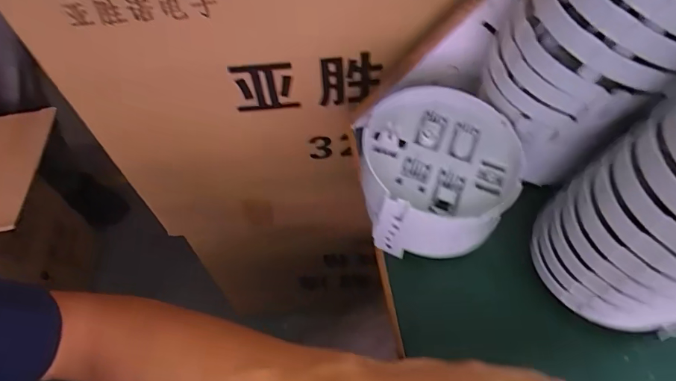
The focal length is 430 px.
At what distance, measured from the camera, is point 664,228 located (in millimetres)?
206

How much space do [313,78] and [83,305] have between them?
278mm

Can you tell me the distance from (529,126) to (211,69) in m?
0.283

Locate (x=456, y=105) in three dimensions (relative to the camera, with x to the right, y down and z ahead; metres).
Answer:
(0.086, -0.062, 0.310)

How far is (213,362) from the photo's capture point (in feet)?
0.927

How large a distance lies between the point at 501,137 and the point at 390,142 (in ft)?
0.263

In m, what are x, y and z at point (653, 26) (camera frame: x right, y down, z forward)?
(0.157, -0.081, 0.212)

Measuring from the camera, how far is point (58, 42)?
14.58 inches

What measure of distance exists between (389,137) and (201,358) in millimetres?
195

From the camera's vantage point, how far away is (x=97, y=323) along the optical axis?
0.314 meters

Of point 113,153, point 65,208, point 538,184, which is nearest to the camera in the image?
point 538,184

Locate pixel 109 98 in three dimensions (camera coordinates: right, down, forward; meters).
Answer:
(-0.226, -0.091, 0.422)

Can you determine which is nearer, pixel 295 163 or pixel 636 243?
pixel 636 243

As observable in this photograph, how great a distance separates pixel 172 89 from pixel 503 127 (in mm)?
309

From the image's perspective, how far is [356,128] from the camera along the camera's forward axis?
410mm

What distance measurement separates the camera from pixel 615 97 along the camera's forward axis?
0.808ft

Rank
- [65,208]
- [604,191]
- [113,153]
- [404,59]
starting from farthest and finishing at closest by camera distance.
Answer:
1. [65,208]
2. [113,153]
3. [404,59]
4. [604,191]

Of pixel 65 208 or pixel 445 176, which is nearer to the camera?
pixel 445 176

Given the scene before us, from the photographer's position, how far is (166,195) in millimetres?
550

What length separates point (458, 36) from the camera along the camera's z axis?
34.8 centimetres

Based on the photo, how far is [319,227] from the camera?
2.336 ft

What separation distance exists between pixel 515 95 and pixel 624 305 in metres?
0.148

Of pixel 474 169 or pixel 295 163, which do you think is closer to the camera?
pixel 474 169
